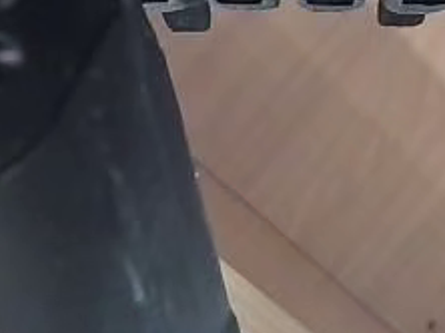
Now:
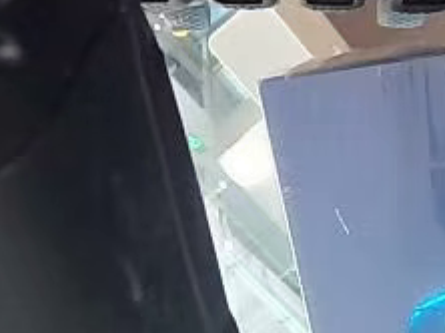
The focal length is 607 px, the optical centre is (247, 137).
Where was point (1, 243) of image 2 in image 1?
on the gripper
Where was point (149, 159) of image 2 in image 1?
on the gripper
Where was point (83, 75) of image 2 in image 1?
on the gripper
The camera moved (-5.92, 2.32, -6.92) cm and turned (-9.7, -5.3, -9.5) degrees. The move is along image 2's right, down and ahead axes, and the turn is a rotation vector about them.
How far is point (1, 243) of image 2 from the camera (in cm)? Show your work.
Match in image 1: it moves with the camera, so can't triangulate
Depth by eye ≈ 5.2 cm
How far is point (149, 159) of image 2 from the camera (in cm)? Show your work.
Match in image 1: it moves with the camera, so can't triangulate
Depth by eye ≈ 6.4 cm
